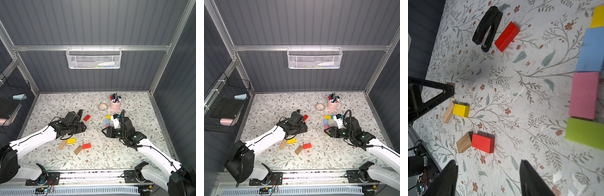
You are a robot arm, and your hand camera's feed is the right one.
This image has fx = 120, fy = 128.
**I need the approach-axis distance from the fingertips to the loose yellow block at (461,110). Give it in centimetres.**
23.5

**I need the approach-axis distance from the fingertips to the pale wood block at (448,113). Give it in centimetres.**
26.9

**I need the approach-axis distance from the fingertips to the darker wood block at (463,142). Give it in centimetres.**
17.1

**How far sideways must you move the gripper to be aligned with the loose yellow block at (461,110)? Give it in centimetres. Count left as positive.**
+8.5

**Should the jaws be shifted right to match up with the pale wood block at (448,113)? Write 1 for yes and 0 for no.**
0

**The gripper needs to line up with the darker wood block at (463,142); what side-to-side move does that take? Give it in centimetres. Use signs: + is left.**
+6.9

